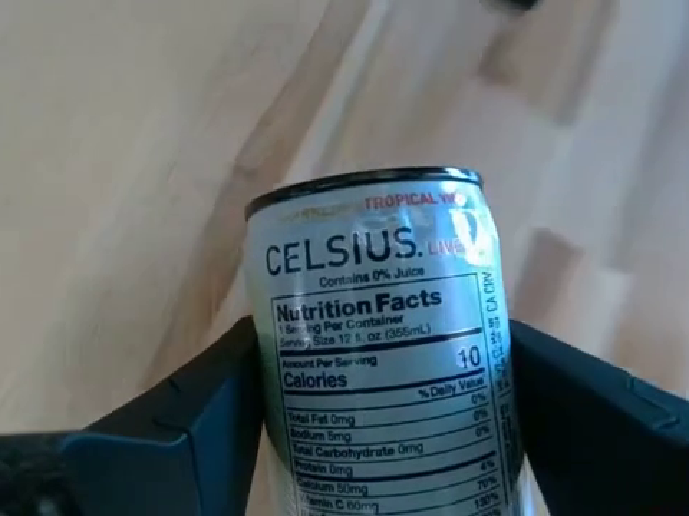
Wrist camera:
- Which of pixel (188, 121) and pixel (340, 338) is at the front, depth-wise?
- Pixel (340, 338).
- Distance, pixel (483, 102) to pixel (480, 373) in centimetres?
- About 11.2 cm.
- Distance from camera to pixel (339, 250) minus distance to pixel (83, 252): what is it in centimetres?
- About -4.8 cm.
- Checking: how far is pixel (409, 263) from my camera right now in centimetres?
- About 8.0 cm.
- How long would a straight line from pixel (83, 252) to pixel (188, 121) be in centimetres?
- About 4.8 cm.
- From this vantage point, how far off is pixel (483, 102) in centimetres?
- About 16.1 cm.
